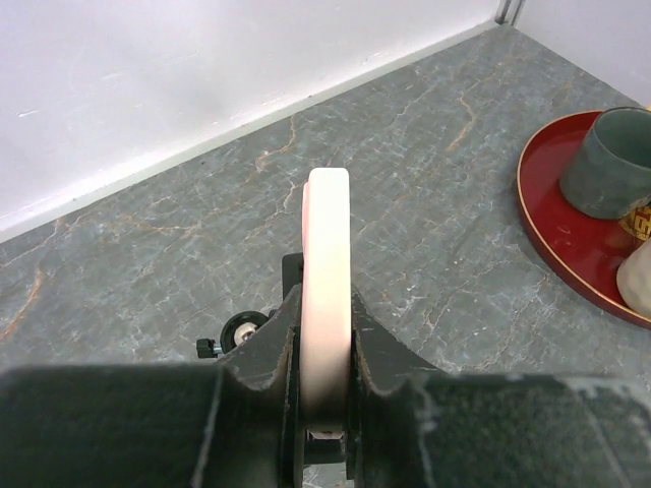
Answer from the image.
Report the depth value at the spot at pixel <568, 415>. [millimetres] From the viewpoint of this photo, the spot at pixel <568, 415> is 32 mm away.
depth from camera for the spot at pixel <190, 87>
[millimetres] Along the camera's viewing axis, the spot at pixel <190, 87> is 456 mm out.
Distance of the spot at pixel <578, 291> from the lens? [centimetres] The spot at pixel <578, 291> is at a depth of 39 cm.
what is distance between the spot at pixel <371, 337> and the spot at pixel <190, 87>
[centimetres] The straight-line distance between the spot at pixel <371, 337> and the spot at pixel <190, 87> is 45 cm.
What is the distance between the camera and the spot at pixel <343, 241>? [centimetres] The range from the camera to the spot at pixel <343, 241> is 10 cm.
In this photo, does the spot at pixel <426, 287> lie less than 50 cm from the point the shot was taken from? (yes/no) Yes.
